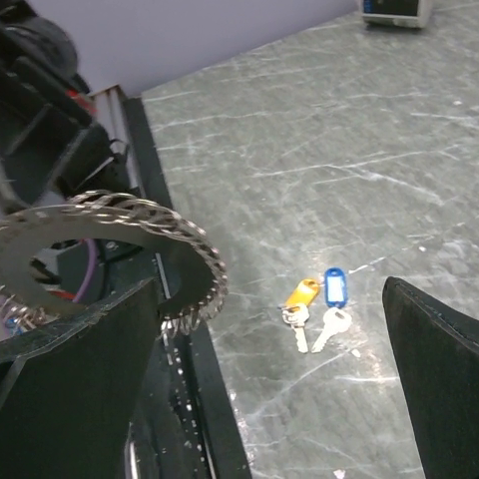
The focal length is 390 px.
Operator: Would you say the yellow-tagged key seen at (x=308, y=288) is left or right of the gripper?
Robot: Right, no doubt.
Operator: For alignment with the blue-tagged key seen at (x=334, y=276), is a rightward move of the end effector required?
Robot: Yes.
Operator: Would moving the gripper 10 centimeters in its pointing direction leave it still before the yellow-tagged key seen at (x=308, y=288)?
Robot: Yes.
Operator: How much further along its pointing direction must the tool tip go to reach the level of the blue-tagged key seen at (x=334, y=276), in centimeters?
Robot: Something like 16.6 centimeters.
